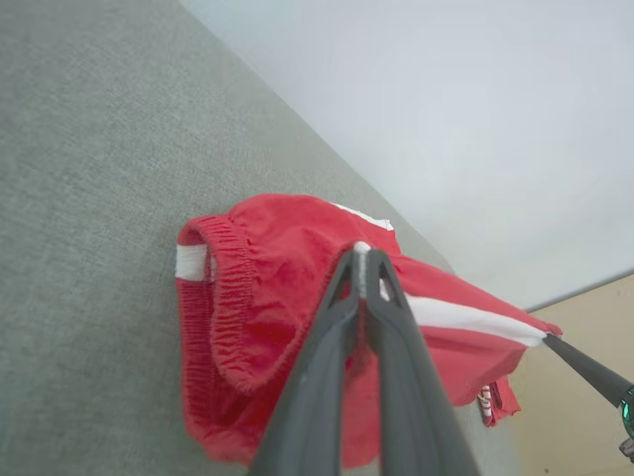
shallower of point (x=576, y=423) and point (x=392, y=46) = point (x=392, y=46)
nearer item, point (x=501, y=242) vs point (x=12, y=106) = point (x=12, y=106)
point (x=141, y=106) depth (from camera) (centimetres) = 21
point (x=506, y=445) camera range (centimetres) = 47
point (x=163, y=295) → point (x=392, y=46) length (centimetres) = 53
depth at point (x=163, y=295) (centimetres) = 17
